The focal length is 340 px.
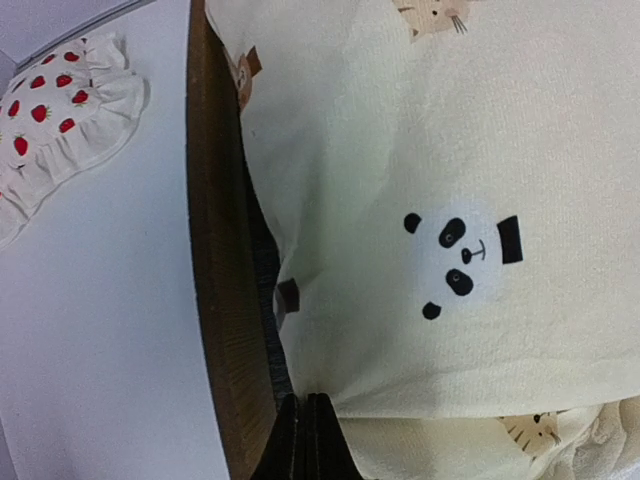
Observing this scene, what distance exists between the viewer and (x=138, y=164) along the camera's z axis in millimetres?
262

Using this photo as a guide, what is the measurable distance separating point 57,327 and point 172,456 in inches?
6.01

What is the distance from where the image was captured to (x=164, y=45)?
28.9cm

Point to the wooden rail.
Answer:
(226, 300)

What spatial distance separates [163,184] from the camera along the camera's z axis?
255 millimetres

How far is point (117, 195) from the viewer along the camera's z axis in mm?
258

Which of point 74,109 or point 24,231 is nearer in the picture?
point 74,109

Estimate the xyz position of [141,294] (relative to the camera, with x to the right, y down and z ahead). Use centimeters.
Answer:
(-13.0, 4.6, 23.9)

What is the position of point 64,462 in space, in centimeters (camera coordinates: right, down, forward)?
(-23.5, 21.8, 21.5)

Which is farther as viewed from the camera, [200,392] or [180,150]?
[180,150]

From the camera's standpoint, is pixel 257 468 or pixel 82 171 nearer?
pixel 257 468

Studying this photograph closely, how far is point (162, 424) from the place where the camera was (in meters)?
0.217

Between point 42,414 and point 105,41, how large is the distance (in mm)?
377

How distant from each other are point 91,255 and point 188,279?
0.327ft

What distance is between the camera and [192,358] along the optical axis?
0.741ft

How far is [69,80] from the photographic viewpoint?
9.34 inches

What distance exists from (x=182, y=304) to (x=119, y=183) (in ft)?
0.398

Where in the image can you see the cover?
(420, 150)

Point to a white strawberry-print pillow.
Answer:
[60, 110]

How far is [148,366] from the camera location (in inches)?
8.94
